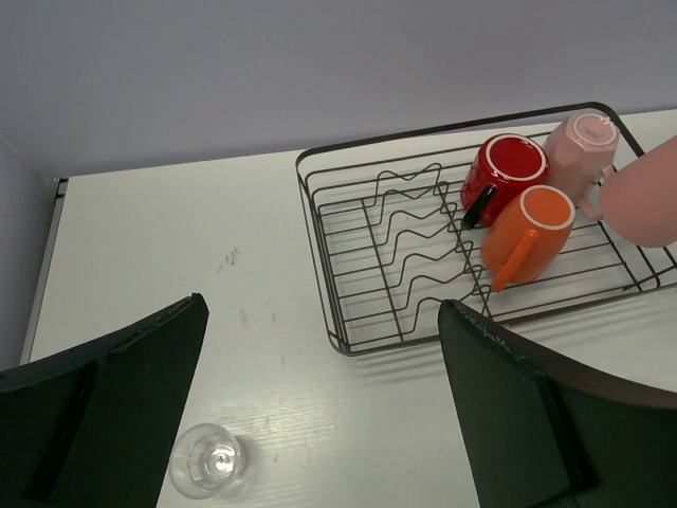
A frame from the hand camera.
Prompt: Please check if the orange mug @ [530, 232]'s width goes beyond 10 cm. (yes/no)
Response: No

Prompt: Let me know the length of the orange mug @ [530, 232]. [cm] Leave out the unit.
Response: 11.7

Prompt: Camera-to-pale pink mug @ [638, 201] range? [cm] Leave out the unit.
Response: 37.3

